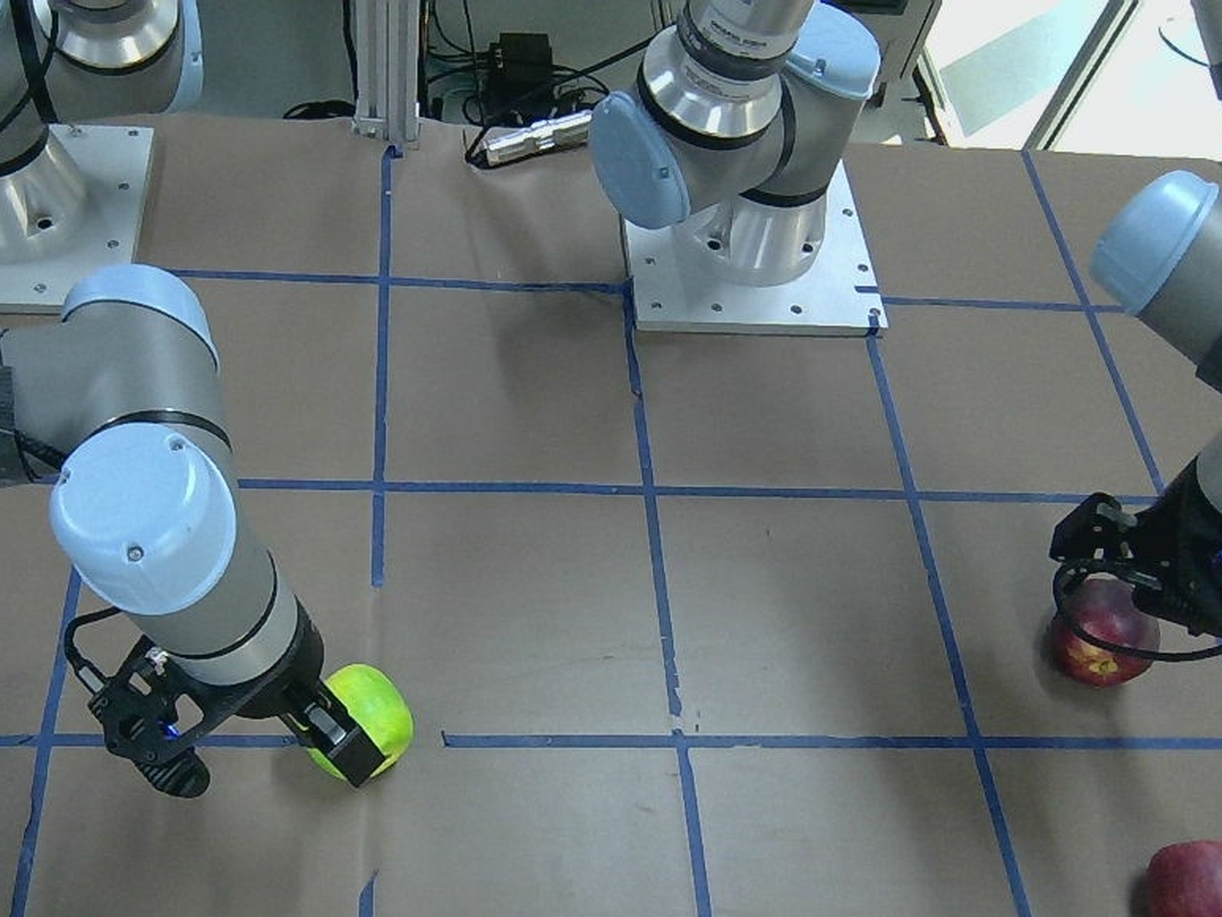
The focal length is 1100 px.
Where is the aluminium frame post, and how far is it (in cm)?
(384, 46), 109.9 cm
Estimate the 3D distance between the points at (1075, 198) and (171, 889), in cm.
116.8
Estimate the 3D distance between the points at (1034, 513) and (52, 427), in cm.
84.8
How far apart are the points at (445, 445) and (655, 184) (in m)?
0.28
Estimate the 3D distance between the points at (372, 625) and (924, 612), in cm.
46.8
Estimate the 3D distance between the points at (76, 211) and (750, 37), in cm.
65.4
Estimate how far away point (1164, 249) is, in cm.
61.0
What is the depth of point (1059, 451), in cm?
102.8
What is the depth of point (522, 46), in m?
2.28
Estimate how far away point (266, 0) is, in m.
2.36
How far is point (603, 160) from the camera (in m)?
0.94
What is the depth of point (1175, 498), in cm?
68.5
